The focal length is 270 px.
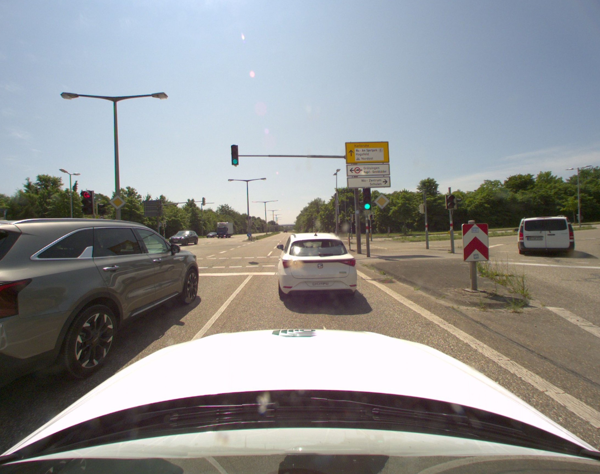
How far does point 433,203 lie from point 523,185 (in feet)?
90.1

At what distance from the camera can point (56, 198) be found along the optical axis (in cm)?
4339

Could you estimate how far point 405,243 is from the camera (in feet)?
76.7

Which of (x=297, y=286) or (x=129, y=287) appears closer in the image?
(x=129, y=287)

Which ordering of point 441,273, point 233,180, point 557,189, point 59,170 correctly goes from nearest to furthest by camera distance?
point 441,273
point 59,170
point 233,180
point 557,189

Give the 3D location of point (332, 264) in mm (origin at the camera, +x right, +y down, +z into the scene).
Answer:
(617, 528, 5207)

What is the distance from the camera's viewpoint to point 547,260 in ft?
36.3

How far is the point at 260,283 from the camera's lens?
7724mm

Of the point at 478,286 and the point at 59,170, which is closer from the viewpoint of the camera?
the point at 478,286

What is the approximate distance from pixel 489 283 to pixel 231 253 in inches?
575

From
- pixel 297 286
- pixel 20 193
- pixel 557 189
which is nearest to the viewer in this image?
pixel 297 286

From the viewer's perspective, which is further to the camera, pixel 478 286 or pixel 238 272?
pixel 238 272

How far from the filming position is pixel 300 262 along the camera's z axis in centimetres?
525

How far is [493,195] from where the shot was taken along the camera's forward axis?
56.6 metres

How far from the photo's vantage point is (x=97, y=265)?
2.96m

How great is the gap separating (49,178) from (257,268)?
62445mm

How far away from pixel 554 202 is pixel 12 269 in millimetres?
76224

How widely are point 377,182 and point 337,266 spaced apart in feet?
38.3

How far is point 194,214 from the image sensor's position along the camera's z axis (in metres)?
71.6

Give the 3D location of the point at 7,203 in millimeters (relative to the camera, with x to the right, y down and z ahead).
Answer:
(-50156, -5617, 43338)

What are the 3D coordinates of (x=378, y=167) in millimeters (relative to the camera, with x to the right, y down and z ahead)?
(4582, -4007, 15605)

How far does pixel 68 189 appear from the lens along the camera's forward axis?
44301 millimetres

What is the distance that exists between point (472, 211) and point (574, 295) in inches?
2231
